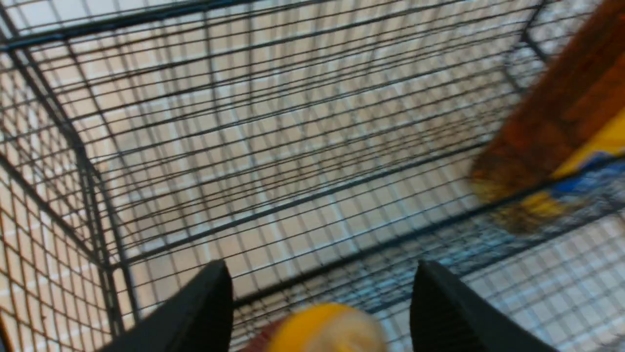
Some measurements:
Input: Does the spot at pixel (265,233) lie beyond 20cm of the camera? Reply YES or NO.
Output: YES
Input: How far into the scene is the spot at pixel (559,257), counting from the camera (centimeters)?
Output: I'd estimate 32.3cm.
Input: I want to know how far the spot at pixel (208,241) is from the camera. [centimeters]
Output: 30.4cm.
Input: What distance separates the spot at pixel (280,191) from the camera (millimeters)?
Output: The spot at pixel (280,191) sits about 330mm away.
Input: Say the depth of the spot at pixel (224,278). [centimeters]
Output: Around 10.5cm.
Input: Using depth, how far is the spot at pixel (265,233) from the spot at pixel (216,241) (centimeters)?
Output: Looks like 3.4cm.
